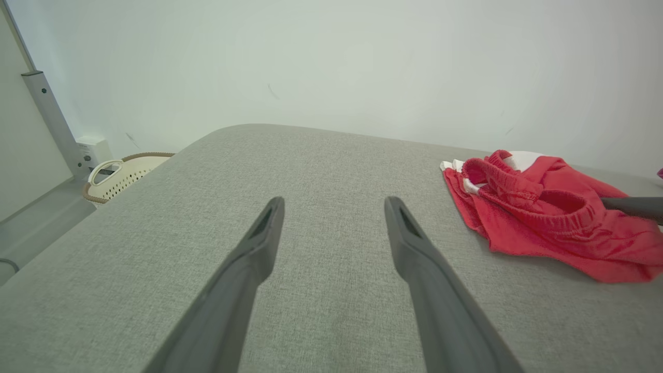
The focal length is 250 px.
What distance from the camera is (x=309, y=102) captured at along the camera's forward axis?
0.604 metres

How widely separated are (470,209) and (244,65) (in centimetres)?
56.2

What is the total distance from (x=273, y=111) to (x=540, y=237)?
0.570 m

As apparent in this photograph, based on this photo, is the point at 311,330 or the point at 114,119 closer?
the point at 311,330

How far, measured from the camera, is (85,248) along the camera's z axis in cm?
21.5

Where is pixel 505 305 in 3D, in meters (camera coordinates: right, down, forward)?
(0.129, 0.092, 0.178)

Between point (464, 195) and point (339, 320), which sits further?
point (464, 195)

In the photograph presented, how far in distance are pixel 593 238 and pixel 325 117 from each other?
51.8 centimetres

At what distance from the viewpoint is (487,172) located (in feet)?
0.858

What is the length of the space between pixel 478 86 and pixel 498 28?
0.111 meters

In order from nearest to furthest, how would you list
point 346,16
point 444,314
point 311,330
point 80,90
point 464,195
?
1. point 444,314
2. point 311,330
3. point 464,195
4. point 346,16
5. point 80,90

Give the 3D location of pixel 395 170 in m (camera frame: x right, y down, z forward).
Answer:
(0.088, -0.012, 0.326)

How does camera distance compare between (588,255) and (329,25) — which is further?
(329,25)

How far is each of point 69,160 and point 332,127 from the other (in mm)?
847

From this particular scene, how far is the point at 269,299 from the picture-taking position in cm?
17.9

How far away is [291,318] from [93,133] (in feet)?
3.141

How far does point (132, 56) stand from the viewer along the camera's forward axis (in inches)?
24.71

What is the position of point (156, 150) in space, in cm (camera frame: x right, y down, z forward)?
(-51.5, -8.7, 75.4)

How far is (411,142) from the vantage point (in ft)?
1.412

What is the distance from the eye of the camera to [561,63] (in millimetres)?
480

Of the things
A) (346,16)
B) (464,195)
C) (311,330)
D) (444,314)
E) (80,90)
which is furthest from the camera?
(80,90)

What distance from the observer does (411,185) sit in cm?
29.3

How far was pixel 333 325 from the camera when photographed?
6.58 inches
